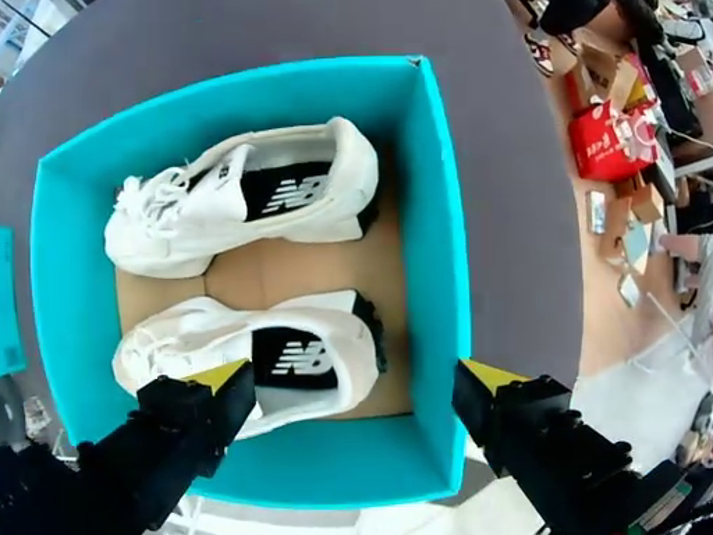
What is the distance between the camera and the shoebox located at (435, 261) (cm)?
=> About 18.6 cm
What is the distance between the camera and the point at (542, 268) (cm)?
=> About 29.8 cm
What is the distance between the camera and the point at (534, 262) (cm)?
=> About 29.8 cm
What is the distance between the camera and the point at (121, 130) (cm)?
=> About 16.3 cm
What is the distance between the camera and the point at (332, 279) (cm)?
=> About 28.6 cm
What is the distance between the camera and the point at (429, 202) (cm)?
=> About 18.8 cm
